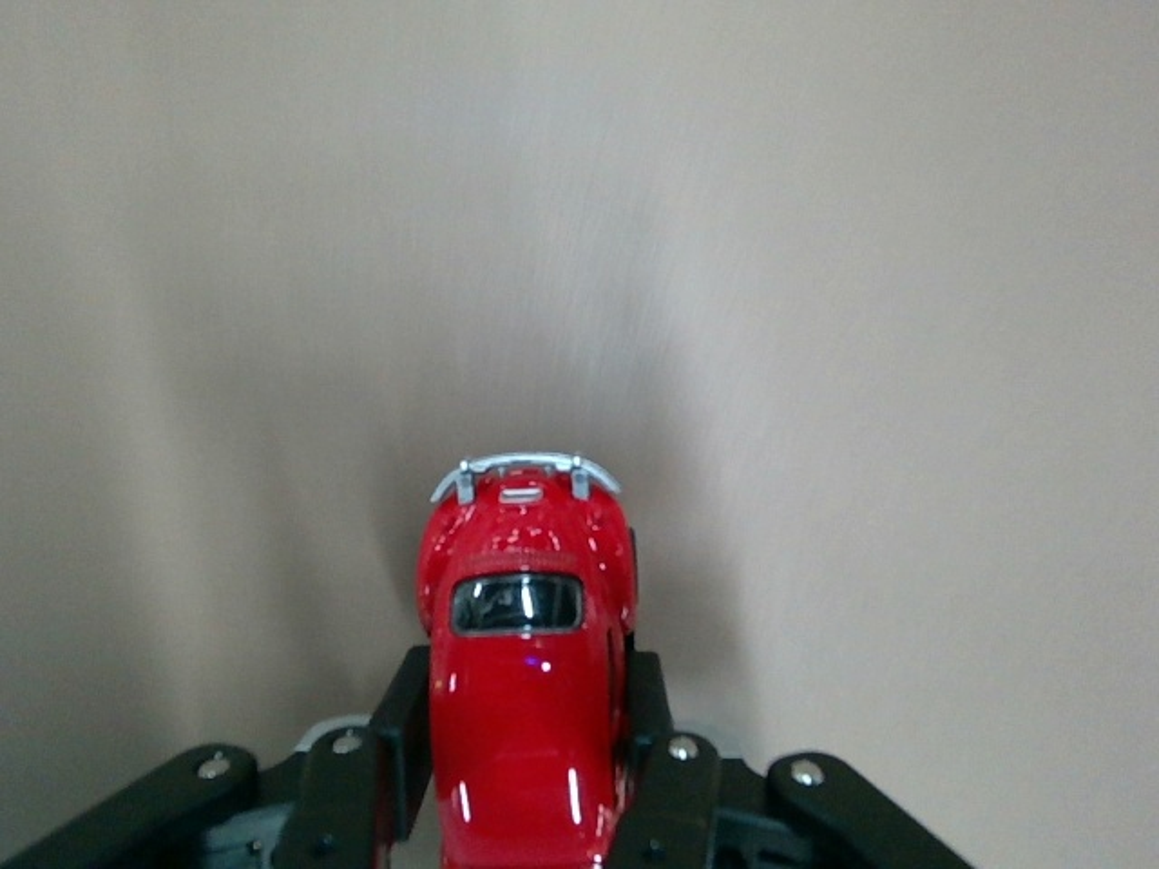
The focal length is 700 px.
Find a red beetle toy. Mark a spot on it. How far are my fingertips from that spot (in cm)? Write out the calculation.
Where the fingertips would meet: at (537, 692), depth ~ 16.4 cm
Red beetle toy: at (529, 553), depth ~ 13.8 cm
Forward = object depth - fingertip depth = 13.8 - 16.4 = -2.6 cm
Right of the fingertips ~ 0.0 cm
Down from the fingertips ~ -3.7 cm
Distance = sqrt(forward**2 + right**2 + down**2) = sqrt((-2.6)**2 + 0.0**2 + (-3.7)**2) = 4.5 cm
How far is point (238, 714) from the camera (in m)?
0.179
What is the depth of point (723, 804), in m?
0.108
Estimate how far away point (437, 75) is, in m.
0.175
